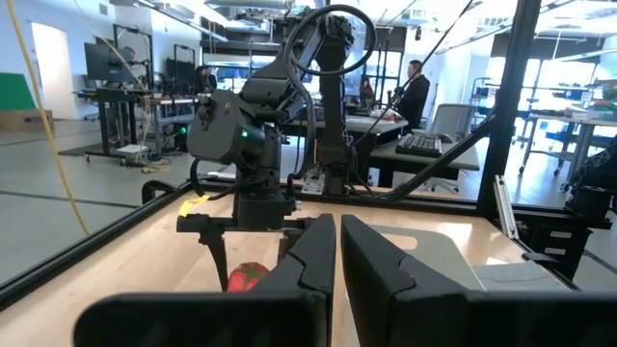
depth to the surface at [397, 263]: 70 mm
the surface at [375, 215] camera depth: 707 mm
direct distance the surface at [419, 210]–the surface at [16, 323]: 717 mm
